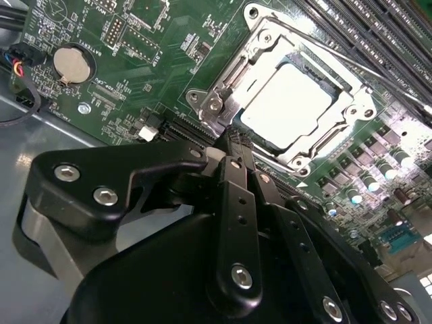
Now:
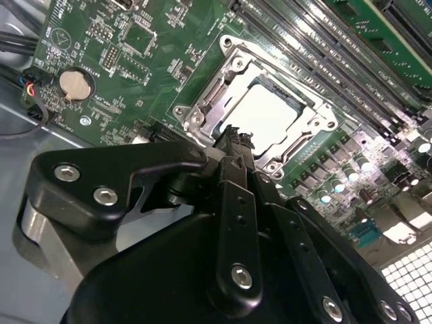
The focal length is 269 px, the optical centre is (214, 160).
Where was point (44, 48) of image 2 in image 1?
[35, 21]
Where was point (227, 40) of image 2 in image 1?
[253, 10]
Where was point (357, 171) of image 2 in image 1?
[394, 167]
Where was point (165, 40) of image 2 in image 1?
[179, 10]
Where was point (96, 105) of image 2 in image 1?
[96, 90]
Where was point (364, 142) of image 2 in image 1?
[404, 133]
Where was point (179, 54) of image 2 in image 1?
[196, 27]
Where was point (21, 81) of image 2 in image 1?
[8, 58]
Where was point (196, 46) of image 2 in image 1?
[215, 18]
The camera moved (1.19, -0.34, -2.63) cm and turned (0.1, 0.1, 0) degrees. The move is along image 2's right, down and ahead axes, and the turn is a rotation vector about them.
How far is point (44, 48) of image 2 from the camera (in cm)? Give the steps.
In image 1: (35, 21)
Lens distortion: small
Without the rotation = (35, 21) rotated by (-0.1, -0.1, 0) degrees = (34, 21)
Disparity in y = 21 - 48 = -27 px
Pixels from centre = 21 - 160 = -139 px
Depth = (focal length * move down - pixels from centre * move ahead) / disparity = (269 * (-0.34) - (-139) * (-2.63)) / (-27) = (-91.46 - 365.57) / (-27) = -457.03 / (-27) = 16.9 cm
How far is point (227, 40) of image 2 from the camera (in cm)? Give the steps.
In image 1: (253, 10)
Lens distortion: small
Without the rotation = (253, 10) rotated by (-0.1, -0.1, 0) degrees = (252, 11)
Disparity in y = 11 - 40 = -29 px
Pixels from centre = 11 - 160 = -149 px
Depth = (focal length * move down - pixels from centre * move ahead) / disparity = (269 * (-0.34) - (-149) * (-2.63)) / (-29) = (-91.46 - 391.87) / (-29) = -483.33 / (-29) = 16.7 cm
